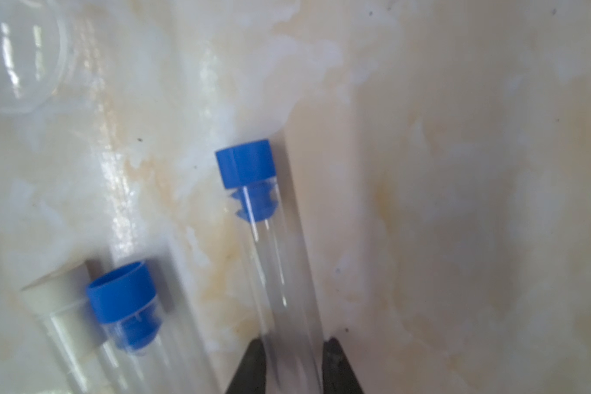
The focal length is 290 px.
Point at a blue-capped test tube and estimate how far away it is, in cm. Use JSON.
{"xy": [282, 285], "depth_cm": 9.5}
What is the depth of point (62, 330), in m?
0.089
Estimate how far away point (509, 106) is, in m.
0.097
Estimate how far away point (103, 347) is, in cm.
9.1
